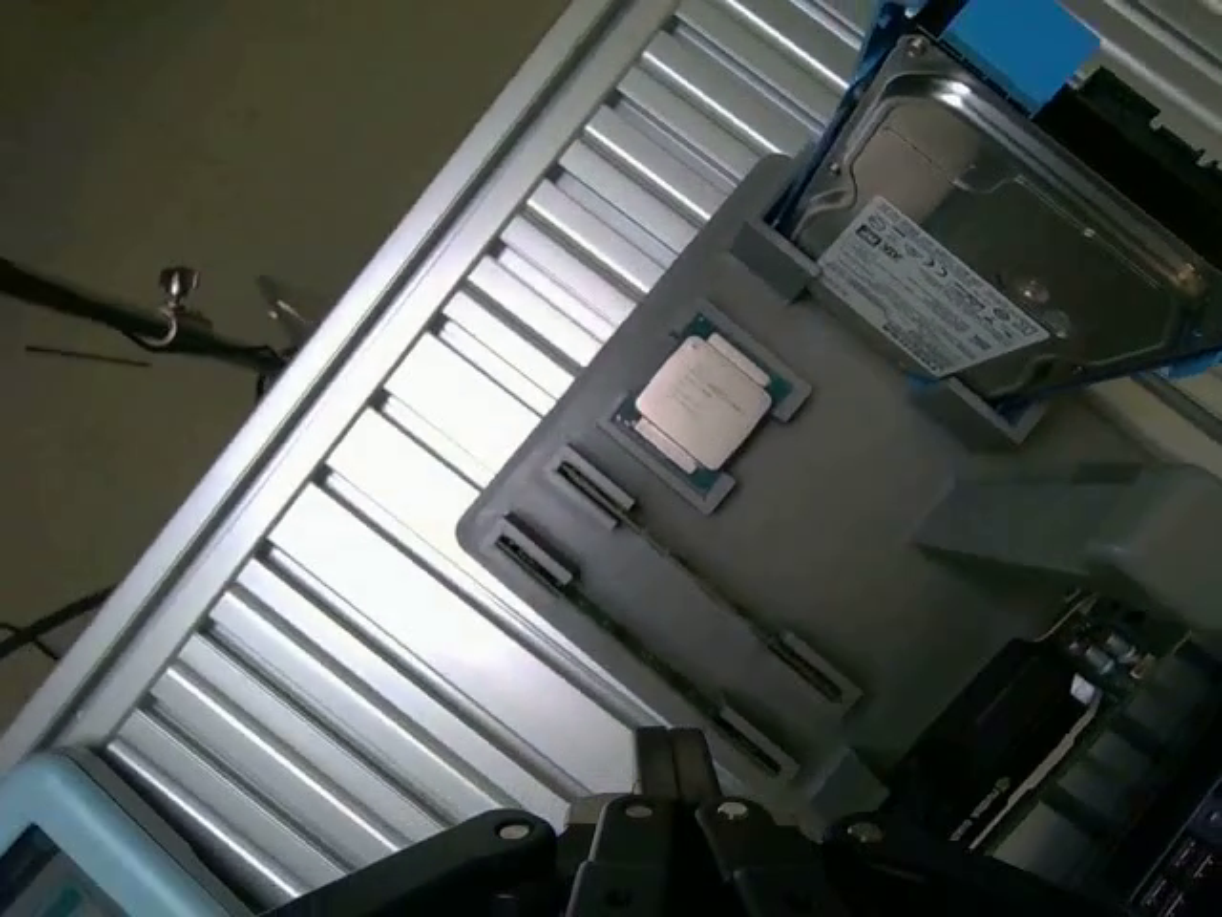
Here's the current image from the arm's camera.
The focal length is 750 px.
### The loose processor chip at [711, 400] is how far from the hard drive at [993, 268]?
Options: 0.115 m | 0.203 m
0.115 m

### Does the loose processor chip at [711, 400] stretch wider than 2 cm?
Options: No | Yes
Yes

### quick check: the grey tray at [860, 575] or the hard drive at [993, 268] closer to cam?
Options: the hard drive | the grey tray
the hard drive

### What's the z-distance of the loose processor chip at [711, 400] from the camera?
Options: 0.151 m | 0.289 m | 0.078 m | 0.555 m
0.289 m

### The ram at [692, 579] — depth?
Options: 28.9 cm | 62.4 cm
28.9 cm

